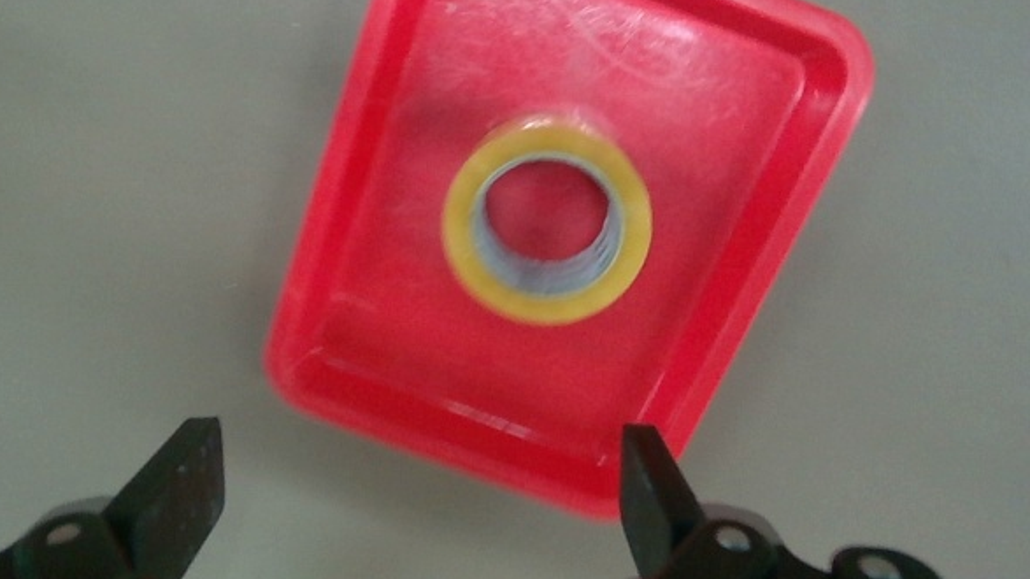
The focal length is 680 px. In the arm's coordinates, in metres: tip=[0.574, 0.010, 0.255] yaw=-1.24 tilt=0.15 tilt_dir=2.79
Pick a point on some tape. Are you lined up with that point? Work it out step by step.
Tape: at (529, 290)
Where the gripper would land: (490, 192)
Gap right in the picture ≈ 0.024 m
Gap up in the picture ≈ -0.045 m
Picture right, in the arm's axes = (cos(yaw), sin(yaw)) = (cos(-1.24), sin(-1.24)) = (0.325, -0.946)
Picture up, in the arm's axes = (-sin(yaw), cos(yaw)) = (0.946, 0.325)
Move = gap right · picture right + gap up · picture up = 0.024 · (0.325, -0.946) + (-0.045) · (0.946, 0.325) = (-0.035, -0.037) m
New position = tip + move = (0.574, 0.010) + (-0.035, -0.037) = (0.539, -0.027) m
Distance to move = √((-0.035)² + (-0.037)²) = 0.051 m
Lined up (within 0.02 m)? 0.051 ≥ 0.02, so no
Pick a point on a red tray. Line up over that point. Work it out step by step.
Red tray: at (516, 13)
Where the gripper would land: (490, 192)
Gap right in the picture ≈ 0.015 m
Gap up in the picture ≈ 0.106 m
Picture right, in the arm's axes = (cos(yaw), sin(yaw)) = (cos(-1.24), sin(-1.24)) = (0.325, -0.946)
Picture up, in the arm's axes = (-sin(yaw), cos(yaw)) = (0.946, 0.325)
Move = gap right · picture right + gap up · picture up = 0.015 · (0.325, -0.946) + 0.106 · (0.946, 0.325) = (0.105, 0.020) m
New position = tip + move = (0.574, 0.010) + (0.105, 0.020) = (0.679, 0.030) m
Distance to move = √(0.105² + 0.020²) = 0.107 m
Already lined up (within 0.02 m)? 0.107 ≥ 0.02, so no
